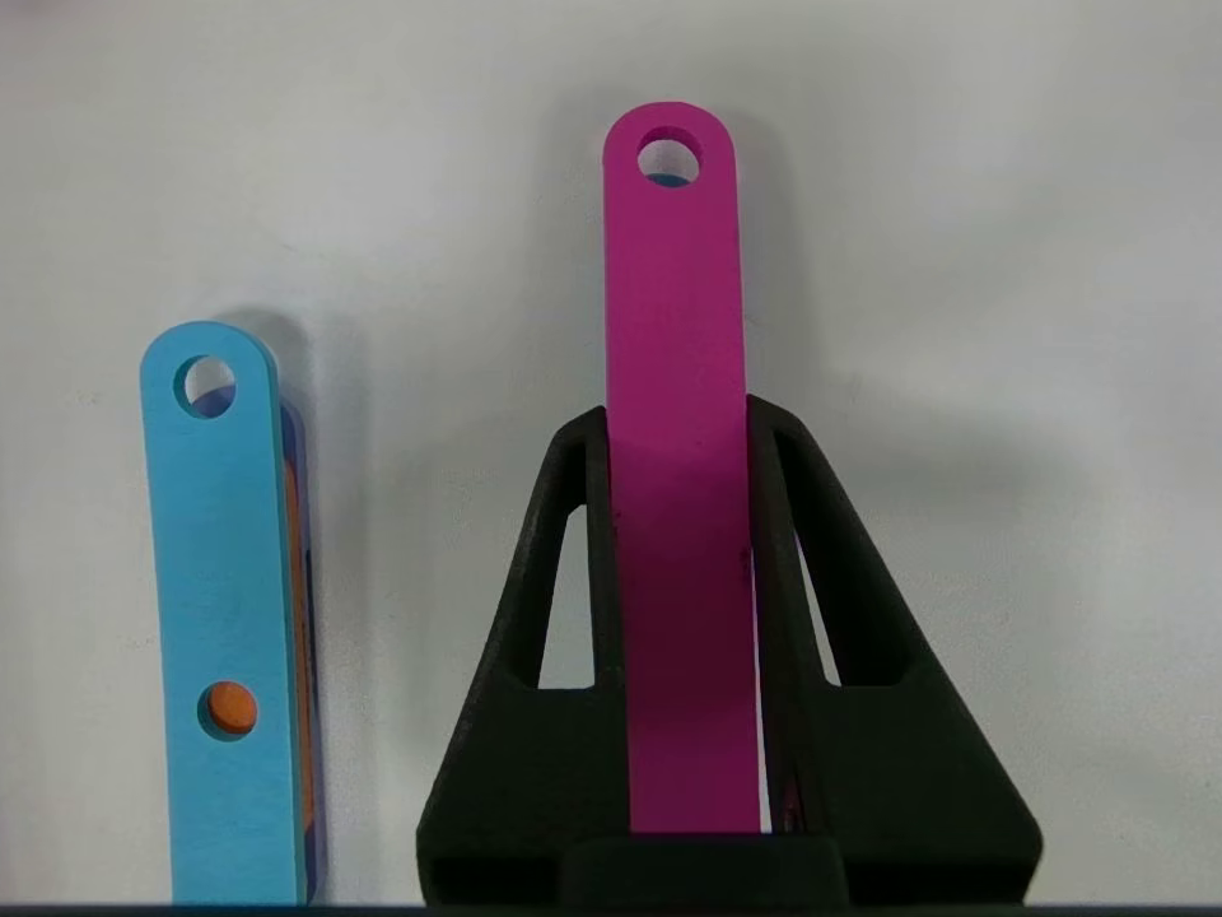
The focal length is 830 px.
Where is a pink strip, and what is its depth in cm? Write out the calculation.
Pixel: (672, 256)
Opposite edges: (611, 470), (747, 465)
Span in pixels = sqrt((747 - 611)^2 + (470 - 465)^2) = 136 px
True span ≈ 2.0 cm
Distance = focal length * true span / span in pixels = 830 * 2.0 / 136 = 12.2 cm
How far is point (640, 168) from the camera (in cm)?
13.3
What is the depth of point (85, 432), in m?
0.14
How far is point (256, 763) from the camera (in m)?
0.13
